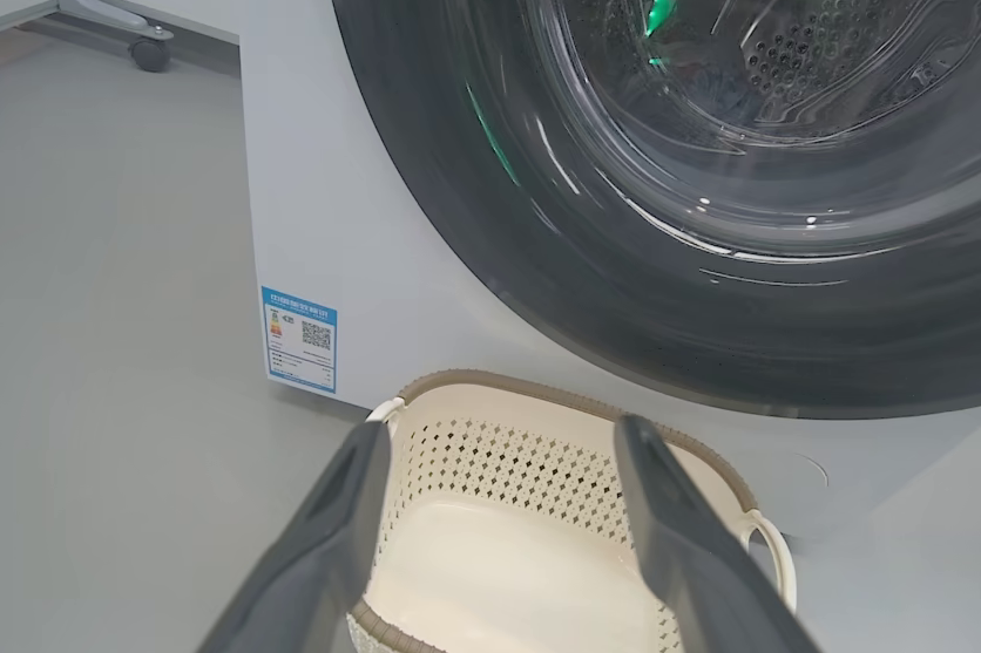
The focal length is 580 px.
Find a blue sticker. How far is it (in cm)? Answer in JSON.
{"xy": [298, 339], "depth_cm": 45.8}
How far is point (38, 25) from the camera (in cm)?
78.9
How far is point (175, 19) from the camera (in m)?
0.756
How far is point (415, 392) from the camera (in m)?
0.396
